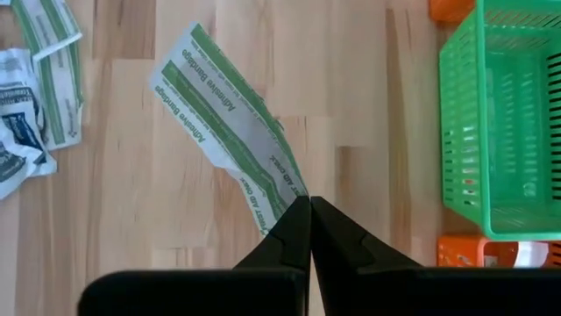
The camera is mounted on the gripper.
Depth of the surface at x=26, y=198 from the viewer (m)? 0.194
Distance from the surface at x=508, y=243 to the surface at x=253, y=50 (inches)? 9.3
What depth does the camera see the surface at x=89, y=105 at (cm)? 20.2
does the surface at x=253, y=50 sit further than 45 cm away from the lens No.
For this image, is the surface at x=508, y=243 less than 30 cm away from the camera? Yes.
